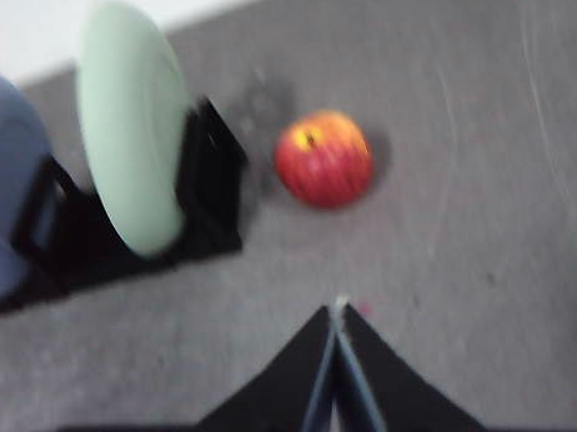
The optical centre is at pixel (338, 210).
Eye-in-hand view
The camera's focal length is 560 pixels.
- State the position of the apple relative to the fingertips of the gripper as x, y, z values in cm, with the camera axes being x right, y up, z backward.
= (-1.0, 6.3, -27.8)
